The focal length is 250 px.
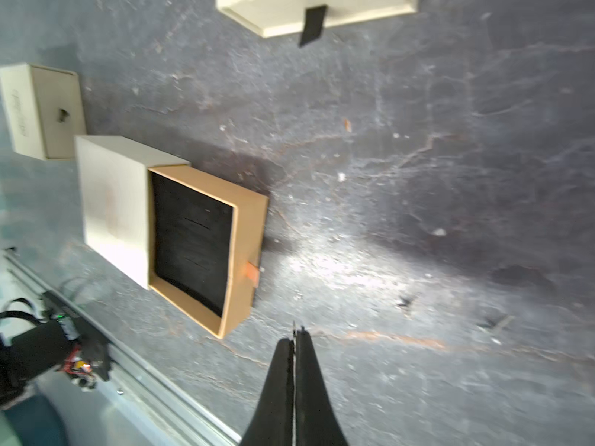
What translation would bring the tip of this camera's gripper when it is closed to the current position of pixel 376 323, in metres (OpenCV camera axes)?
(0.047, 0.005, 0.049)

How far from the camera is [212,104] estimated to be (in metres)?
0.166

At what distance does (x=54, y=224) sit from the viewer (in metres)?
0.349

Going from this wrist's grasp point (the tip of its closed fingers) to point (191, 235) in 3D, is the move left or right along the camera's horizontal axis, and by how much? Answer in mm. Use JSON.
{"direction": "left", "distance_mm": 73}

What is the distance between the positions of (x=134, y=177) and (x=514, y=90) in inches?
8.35

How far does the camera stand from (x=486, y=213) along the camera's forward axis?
110 millimetres

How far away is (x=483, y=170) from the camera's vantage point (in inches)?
4.23

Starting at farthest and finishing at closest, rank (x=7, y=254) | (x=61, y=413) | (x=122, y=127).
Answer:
(x=61, y=413) > (x=7, y=254) > (x=122, y=127)

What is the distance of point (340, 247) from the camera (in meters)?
0.146

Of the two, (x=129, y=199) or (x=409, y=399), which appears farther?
(x=129, y=199)

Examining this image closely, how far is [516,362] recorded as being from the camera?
0.118 metres

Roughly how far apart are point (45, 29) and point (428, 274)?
16.09 inches

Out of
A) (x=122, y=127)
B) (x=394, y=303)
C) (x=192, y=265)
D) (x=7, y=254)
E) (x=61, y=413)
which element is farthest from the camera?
(x=61, y=413)

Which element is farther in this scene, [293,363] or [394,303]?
[394,303]

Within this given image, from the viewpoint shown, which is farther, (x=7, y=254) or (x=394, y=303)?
(x=7, y=254)

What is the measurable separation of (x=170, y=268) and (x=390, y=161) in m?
0.173

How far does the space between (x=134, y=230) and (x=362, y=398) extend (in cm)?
19.2

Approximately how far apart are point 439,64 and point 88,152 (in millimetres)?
241

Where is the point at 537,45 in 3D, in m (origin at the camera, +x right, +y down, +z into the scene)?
(0.087, -0.060, 0.092)

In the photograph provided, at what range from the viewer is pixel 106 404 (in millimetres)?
400

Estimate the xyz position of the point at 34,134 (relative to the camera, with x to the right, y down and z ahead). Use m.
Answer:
(-0.251, -0.079, 0.228)

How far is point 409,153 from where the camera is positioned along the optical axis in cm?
11.9

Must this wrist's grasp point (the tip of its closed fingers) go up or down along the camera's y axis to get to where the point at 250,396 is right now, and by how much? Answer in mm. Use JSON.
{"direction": "down", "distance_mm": 90}

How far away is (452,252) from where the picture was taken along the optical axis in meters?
0.120

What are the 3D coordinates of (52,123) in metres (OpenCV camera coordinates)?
(-0.232, -0.088, 0.227)

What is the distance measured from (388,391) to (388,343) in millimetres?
30

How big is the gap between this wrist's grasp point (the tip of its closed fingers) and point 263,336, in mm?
104
